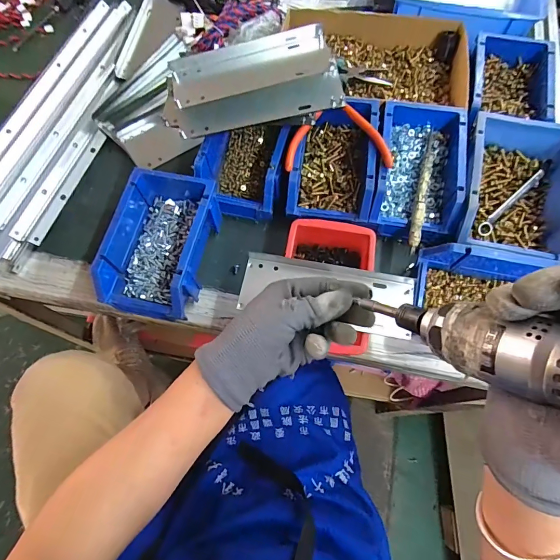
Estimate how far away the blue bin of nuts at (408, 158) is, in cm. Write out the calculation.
Edges: (443, 107), (424, 243)
Physical size ≈ 17.4 cm
Size in pixels = √((443 − 424)² + (243 − 107)²) = 137 px
Focal length ≈ 360 px
Depth = focal length × physical size ÷ size in pixels = 360 × 17.4 ÷ 137 = 45.7 cm
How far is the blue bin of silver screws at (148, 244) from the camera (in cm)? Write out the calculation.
Edges: (176, 173), (132, 313)
Physical size ≈ 17.3 cm
Size in pixels = √((176 − 132)² + (313 − 173)²) = 147 px
Depth = focal length × physical size ÷ size in pixels = 360 × 17.3 ÷ 147 = 42.4 cm
